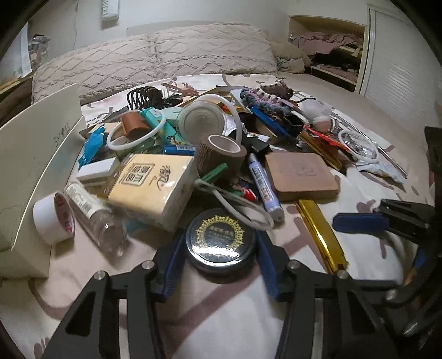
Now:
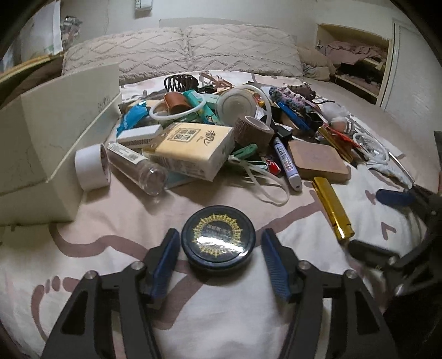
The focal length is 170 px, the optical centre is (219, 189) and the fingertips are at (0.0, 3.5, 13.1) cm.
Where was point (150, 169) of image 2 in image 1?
[104, 224]
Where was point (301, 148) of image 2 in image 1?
[281, 164]
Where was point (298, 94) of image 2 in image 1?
[273, 95]
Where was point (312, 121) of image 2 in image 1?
[292, 126]
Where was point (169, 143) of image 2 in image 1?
[121, 187]
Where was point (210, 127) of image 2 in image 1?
[166, 160]
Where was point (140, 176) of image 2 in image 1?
[95, 232]
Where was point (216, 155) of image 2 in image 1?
[172, 202]
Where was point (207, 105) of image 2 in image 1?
[168, 123]
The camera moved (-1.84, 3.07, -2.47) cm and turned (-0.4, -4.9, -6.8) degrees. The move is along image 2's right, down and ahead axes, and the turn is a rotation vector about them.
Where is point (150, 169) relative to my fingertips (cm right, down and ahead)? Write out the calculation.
Match in image 1: (104, 224)
Lens distortion: too large to triangulate
Depth ≈ 12.7 cm
Right of the camera ≈ -5.5 cm
Down from the camera ≈ -1.6 cm
Offset = (right, down, depth) - fingertips = (-5.5, -1.6, 12.7) - (0.0, 3.5, 13.1) = (-5.5, -5.1, -0.4) cm
Between the fingers? no
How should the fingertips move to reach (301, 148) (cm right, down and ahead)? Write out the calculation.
Match in image 1: (281, 164)
Lens distortion: too large to triangulate
Depth ≈ 19.1 cm
Right of the camera ≈ 10.3 cm
Down from the camera ≈ -5.1 cm
Offset = (right, down, depth) - fingertips = (10.3, -5.1, 19.1) - (0.0, 3.5, 13.1) = (10.3, -8.6, 6.0) cm
Between the fingers? no
